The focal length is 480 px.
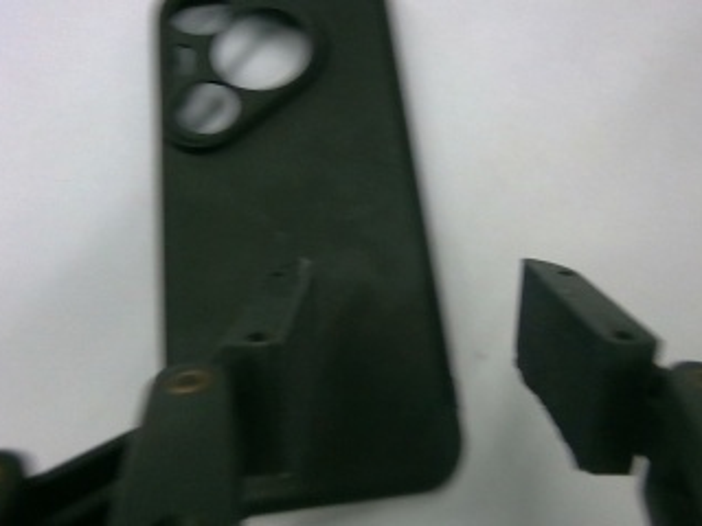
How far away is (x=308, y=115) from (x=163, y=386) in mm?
105

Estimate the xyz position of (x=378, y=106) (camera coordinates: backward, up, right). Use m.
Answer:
(-0.148, 0.049, 0.009)

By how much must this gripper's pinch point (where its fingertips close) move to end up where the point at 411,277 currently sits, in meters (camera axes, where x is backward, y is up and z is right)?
(-0.022, 0.004, 0.001)

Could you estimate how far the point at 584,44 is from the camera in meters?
0.155

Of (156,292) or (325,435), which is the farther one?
(156,292)

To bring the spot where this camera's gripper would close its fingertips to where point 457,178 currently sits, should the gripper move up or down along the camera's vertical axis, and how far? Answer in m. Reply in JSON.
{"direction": "up", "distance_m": 0.034}

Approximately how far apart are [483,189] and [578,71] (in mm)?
54

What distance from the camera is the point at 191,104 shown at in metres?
0.160

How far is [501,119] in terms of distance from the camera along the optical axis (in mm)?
151

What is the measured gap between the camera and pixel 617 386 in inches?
2.69

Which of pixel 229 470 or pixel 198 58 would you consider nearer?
pixel 229 470

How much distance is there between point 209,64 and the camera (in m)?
0.159

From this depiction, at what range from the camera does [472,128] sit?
0.151 m

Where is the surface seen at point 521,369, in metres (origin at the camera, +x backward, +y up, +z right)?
(-0.099, -0.023, 0.036)

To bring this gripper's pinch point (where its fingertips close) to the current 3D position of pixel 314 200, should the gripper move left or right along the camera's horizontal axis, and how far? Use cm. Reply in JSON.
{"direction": "left", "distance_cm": 2.7}

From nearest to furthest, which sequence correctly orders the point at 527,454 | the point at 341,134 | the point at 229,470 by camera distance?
the point at 229,470 → the point at 527,454 → the point at 341,134

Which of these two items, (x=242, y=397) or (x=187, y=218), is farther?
(x=187, y=218)

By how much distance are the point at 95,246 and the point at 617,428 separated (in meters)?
0.149

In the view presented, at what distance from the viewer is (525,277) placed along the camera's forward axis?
0.312 feet

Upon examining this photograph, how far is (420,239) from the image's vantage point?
13.8cm

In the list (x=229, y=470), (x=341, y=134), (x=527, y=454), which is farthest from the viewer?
(x=341, y=134)

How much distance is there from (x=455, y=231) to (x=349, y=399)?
0.058 m

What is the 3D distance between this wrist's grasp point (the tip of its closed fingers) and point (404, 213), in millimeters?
34

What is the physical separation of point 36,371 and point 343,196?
0.341 feet

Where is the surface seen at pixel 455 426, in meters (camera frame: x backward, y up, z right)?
(-0.126, -0.044, 0.028)

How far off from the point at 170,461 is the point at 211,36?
0.150 meters

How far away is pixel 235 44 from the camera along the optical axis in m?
0.167
